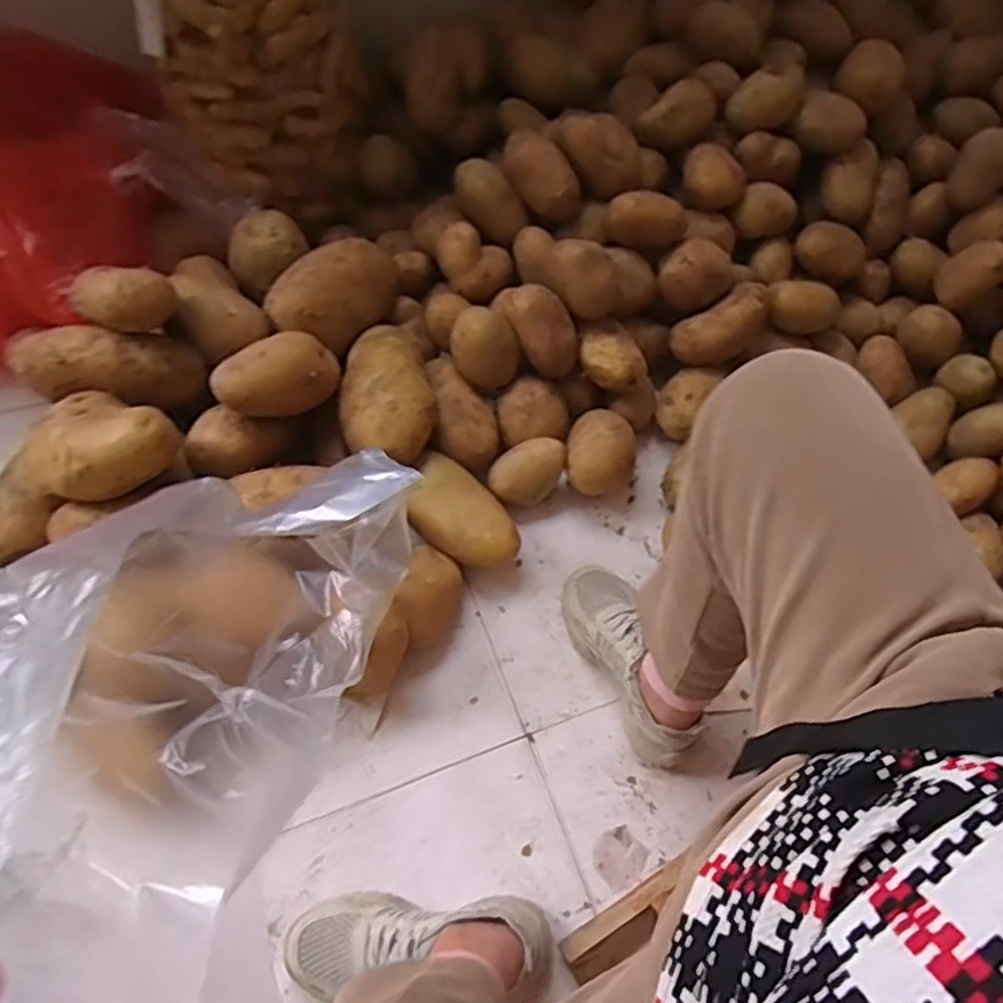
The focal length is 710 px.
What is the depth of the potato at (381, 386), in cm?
84.8
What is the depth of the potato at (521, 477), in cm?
89.4
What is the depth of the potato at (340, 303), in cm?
86.4
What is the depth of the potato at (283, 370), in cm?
77.7
